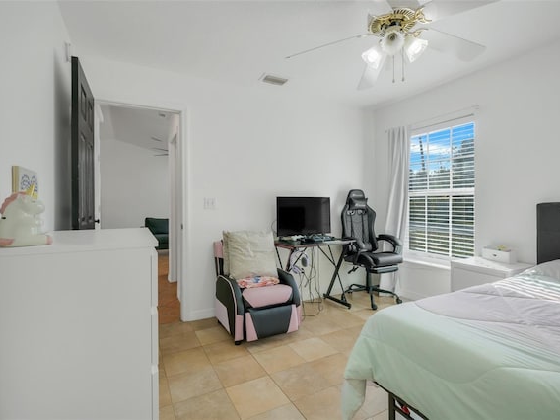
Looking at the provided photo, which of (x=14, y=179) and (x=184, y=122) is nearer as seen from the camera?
(x=14, y=179)

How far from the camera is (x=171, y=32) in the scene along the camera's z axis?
2315mm

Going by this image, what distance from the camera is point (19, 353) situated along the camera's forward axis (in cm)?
98

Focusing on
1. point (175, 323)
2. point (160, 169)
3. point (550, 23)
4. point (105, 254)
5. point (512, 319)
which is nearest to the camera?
point (105, 254)

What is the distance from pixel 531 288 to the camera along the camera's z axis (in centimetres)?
184

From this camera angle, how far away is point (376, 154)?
14.1 ft

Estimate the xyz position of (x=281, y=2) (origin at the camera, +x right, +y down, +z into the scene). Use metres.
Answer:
(0.01, -1.37, 1.97)

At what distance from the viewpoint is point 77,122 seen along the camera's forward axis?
186 cm

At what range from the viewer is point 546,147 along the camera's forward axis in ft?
8.40

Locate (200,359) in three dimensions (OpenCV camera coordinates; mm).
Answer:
(-619, 1167, 2332)

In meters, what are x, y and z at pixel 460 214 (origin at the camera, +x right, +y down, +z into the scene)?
(2.01, 0.05, 3.29)

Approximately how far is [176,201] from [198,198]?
3.89 feet

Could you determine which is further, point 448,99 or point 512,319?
point 448,99

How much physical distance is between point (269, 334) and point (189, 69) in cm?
261

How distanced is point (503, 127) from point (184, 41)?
3016 mm

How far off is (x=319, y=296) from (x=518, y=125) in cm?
276

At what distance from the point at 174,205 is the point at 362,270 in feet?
9.38

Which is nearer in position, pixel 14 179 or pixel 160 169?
pixel 14 179

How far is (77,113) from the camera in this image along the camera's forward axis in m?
1.87

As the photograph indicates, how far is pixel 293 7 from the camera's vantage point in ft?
6.62

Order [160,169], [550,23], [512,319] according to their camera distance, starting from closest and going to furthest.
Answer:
1. [512,319]
2. [550,23]
3. [160,169]

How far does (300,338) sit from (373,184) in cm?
250

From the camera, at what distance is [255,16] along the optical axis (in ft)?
6.93
